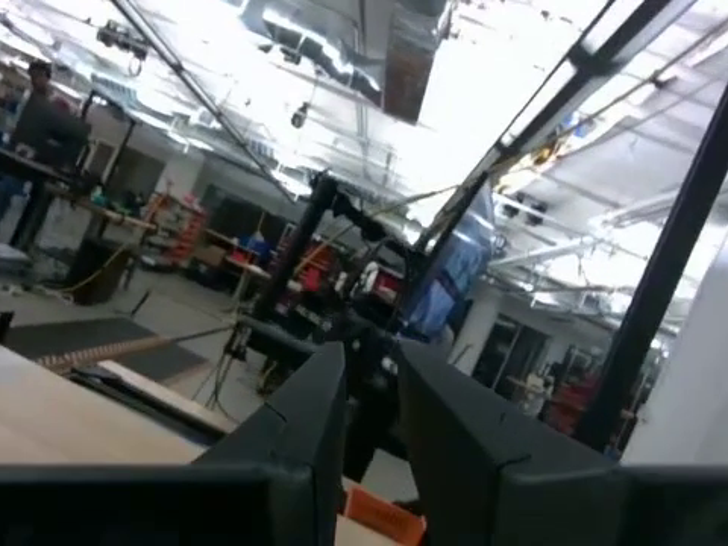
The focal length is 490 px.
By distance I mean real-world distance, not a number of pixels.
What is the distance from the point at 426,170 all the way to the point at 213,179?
6.834 feet

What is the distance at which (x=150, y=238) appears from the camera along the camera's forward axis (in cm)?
455.6

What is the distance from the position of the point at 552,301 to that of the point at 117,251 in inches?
152.58

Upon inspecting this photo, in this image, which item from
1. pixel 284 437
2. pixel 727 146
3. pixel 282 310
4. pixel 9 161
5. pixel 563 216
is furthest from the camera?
pixel 563 216

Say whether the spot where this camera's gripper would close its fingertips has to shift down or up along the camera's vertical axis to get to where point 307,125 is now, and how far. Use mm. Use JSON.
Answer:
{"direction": "up", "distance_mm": 1402}

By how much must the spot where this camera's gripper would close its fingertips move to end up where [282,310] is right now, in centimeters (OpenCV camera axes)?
(-20.3, 7.1, 108.6)

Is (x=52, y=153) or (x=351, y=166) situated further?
(x=351, y=166)

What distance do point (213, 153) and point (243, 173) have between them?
0.349 meters

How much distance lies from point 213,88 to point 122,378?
14.298 ft

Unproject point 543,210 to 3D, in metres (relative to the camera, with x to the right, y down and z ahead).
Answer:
(1.573, -0.553, 4.444)

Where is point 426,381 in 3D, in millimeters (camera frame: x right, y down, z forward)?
(11, 18, 84)

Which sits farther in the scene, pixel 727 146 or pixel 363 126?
pixel 363 126

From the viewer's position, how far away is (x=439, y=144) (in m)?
4.540

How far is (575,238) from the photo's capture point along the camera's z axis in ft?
14.484

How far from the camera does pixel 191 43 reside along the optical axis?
4433 millimetres

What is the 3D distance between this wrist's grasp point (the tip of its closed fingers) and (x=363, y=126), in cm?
465.2

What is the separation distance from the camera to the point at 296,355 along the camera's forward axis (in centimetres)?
111.1

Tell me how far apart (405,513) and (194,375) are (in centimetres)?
294.9

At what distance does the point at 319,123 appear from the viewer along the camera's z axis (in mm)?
4546

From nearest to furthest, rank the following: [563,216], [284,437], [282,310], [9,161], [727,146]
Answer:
[284,437] → [727,146] → [282,310] → [9,161] → [563,216]

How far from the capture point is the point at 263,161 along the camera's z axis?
15.388 feet

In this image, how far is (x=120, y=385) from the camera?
77.9 cm

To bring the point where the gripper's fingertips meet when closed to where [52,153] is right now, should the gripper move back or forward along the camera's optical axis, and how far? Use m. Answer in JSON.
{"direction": "forward", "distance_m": 3.608}

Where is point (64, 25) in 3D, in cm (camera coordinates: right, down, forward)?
(-267.4, -221.7, 418.1)

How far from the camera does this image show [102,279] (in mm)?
3953

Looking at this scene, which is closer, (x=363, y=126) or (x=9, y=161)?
(x=9, y=161)

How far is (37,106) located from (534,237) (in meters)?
4.250
